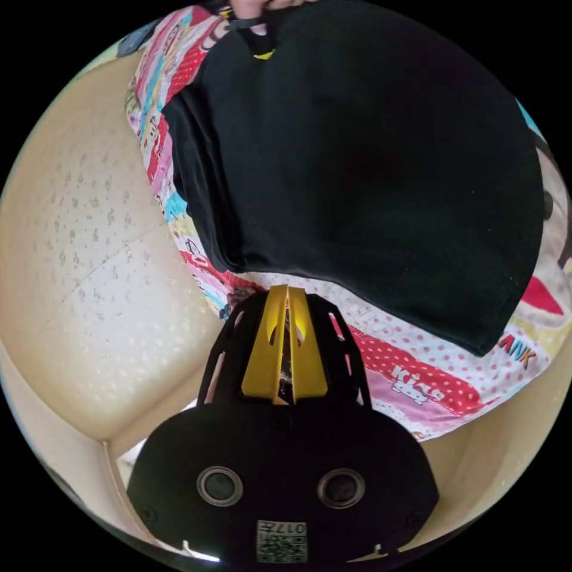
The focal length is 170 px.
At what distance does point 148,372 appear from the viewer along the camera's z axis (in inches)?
45.69

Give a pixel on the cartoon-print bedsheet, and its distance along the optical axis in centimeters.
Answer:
(417,372), 20.8 centimeters

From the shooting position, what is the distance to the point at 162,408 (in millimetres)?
1114

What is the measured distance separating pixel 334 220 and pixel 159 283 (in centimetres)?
143.4

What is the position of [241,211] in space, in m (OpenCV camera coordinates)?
(-0.087, -0.154, 0.289)

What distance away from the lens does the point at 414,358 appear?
0.199 metres

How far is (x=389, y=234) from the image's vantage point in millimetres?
143

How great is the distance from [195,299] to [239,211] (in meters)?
1.348

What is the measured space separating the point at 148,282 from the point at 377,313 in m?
1.481

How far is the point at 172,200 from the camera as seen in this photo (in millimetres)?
641

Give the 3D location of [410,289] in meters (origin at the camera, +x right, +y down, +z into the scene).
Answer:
(0.135, -0.004, 0.155)

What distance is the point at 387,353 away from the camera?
24.4cm

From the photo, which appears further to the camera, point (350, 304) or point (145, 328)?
point (145, 328)

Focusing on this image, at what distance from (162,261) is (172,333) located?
2.169 feet

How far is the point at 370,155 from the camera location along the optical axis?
0.355ft

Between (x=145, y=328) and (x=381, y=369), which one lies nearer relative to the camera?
(x=381, y=369)

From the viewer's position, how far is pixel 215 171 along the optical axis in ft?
0.845
